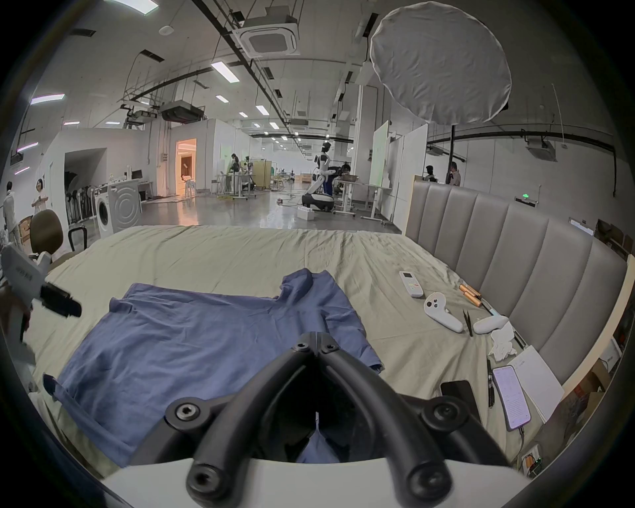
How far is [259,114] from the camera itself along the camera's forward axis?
5929 mm

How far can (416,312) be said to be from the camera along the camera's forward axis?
437 millimetres

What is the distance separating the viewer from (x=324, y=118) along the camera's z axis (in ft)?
20.498

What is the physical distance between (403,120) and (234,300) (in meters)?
7.309

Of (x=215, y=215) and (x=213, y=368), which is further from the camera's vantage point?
(x=215, y=215)

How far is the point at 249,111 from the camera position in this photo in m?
5.760

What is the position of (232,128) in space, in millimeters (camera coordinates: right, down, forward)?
(-3534, -5243, 6165)

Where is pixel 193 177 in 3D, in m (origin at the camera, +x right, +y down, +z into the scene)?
(-4.836, -3.017, 5.903)

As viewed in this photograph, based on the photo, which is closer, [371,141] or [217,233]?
[217,233]

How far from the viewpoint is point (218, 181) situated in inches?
233.15

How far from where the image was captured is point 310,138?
634.6 centimetres

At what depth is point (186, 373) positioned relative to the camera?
225 millimetres

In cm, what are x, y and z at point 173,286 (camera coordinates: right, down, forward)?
(-41.5, 9.4, 43.2)

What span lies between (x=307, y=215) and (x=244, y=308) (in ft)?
9.556

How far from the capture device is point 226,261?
0.609 m

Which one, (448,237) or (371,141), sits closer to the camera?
(448,237)

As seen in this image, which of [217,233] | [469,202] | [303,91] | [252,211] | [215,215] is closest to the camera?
[469,202]

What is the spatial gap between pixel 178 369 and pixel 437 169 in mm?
9650

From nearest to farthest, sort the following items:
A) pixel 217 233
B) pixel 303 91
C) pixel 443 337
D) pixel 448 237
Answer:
pixel 443 337 → pixel 448 237 → pixel 217 233 → pixel 303 91

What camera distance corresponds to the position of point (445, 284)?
0.565m

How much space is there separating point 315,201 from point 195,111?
6058 millimetres

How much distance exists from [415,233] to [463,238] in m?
0.358

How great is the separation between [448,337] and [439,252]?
509mm
